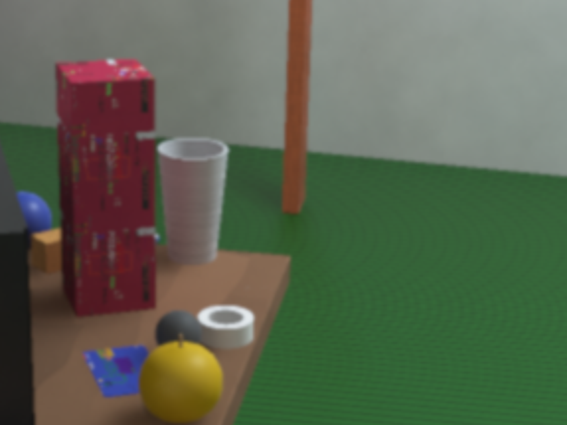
The camera's distance to the cup seen at (192, 196) is greater than its distance to the ball seen at (178, 325) by 0.18 meters.
When the box seen at (107, 186) and the spot at pixel (439, 380) are compared by distance to the camera, the closer is the box seen at (107, 186).
Between the spot at pixel (164, 254) and the spot at pixel (243, 416), the object deeper in the scene is the spot at pixel (243, 416).
The camera depth at the spot at pixel (196, 208) is 1.40 meters.
As far as I can tell, the spot at pixel (151, 107) is 1.26 meters from the camera.
A string stretched from the ball seen at (178, 325) to the box seen at (107, 186) would measure 0.14 meters.
Measured point to point, the spot at pixel (164, 254) and the cup seen at (192, 196) are 0.09 meters apart.
The spot at pixel (80, 202) lies at roughly 1.27 meters from the camera.
